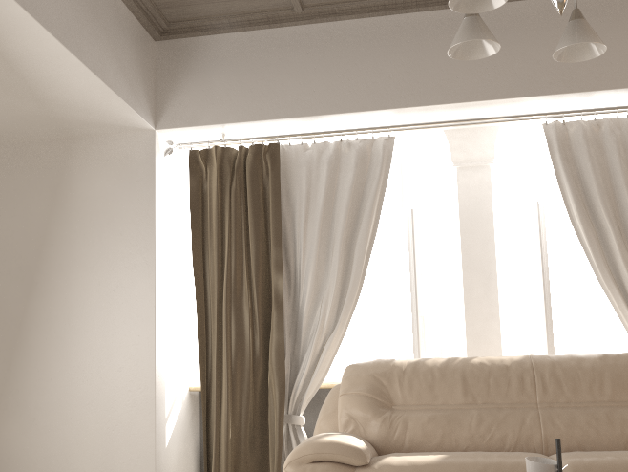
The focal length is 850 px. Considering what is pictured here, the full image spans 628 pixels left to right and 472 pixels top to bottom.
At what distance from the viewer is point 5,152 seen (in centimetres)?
512

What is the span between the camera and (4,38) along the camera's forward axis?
3.67m

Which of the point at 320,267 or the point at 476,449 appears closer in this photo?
the point at 476,449

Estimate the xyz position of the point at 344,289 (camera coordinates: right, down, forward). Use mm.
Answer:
(171, 306, 4893)

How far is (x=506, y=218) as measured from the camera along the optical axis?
18.1 ft

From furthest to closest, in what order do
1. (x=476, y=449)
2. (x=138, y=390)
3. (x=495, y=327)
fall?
(x=495, y=327) > (x=138, y=390) > (x=476, y=449)

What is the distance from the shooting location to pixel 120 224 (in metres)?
4.92

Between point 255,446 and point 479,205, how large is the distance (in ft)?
6.41

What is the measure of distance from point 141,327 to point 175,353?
15.7 inches

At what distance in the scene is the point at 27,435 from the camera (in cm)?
477

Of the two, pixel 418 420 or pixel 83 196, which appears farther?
pixel 83 196

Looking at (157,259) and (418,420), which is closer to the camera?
(418,420)

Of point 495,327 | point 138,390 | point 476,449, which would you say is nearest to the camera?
point 476,449

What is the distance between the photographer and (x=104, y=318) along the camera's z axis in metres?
4.83

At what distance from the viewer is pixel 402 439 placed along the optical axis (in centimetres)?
380

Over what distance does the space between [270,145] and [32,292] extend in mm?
1658

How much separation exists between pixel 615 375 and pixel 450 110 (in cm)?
177

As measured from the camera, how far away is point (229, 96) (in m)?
4.96

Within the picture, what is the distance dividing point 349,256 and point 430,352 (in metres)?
1.00

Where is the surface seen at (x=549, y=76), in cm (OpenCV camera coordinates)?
(127, -86, 471)

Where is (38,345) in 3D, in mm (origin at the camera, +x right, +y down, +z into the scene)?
(-1618, 641, 4862)

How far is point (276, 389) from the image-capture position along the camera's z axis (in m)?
4.72

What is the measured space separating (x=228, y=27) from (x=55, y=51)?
1.38 metres
